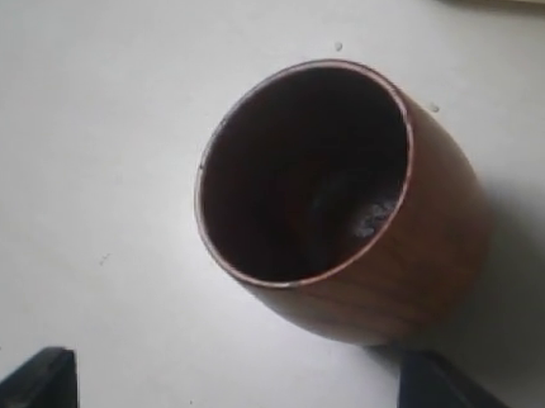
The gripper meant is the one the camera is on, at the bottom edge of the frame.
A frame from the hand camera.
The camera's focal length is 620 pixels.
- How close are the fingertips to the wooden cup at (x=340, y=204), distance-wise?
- 11.8 cm.
